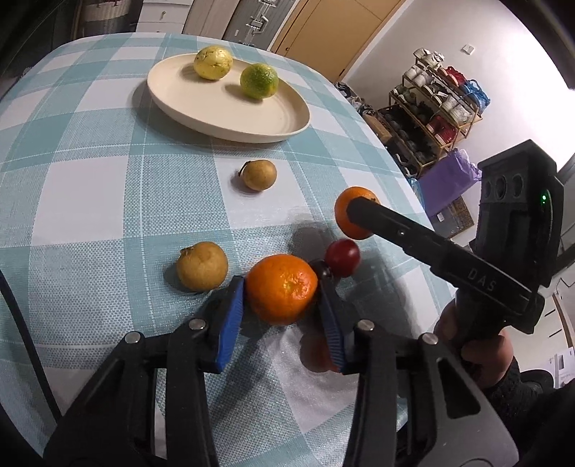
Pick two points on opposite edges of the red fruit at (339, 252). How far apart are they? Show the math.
True span: about 2.8 cm
Edge pixels: (333, 241), (352, 273)
Apparent span = sqrt((352 - 333)^2 + (273 - 241)^2) = 37 px
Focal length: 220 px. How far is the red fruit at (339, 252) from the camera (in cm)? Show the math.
Depth = focal length * true span / apparent span = 220 * 2.8 / 37 = 16.6 cm
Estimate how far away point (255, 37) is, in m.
1.128
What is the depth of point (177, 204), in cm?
14.1
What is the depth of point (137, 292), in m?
0.102
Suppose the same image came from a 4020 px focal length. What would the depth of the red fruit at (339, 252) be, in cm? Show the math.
Depth = focal length * true span / apparent span = 4020 * 2.8 / 37 = 304.2 cm
